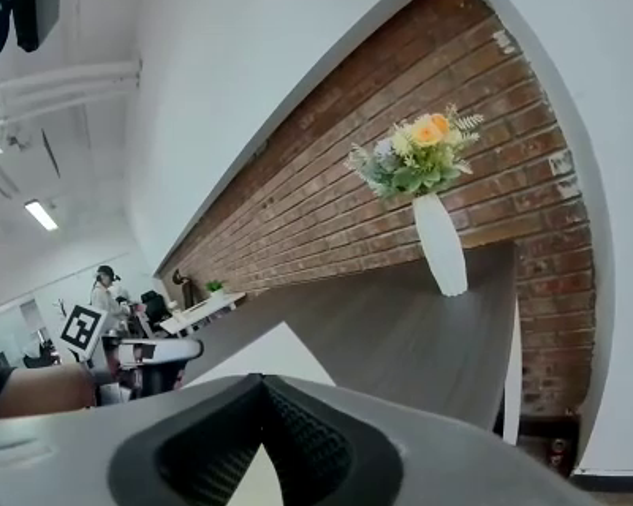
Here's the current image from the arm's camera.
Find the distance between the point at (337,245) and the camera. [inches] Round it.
That's 39 inches.
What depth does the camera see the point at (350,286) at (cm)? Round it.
I'd estimate 82 centimeters.
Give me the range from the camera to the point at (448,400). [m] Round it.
I'd estimate 0.25 meters.
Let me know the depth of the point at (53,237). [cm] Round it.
It's roughly 294 centimeters from the lens.
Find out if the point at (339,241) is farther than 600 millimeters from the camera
Yes.
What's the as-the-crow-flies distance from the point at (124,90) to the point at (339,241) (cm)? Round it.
Around 221 centimeters, point to point.
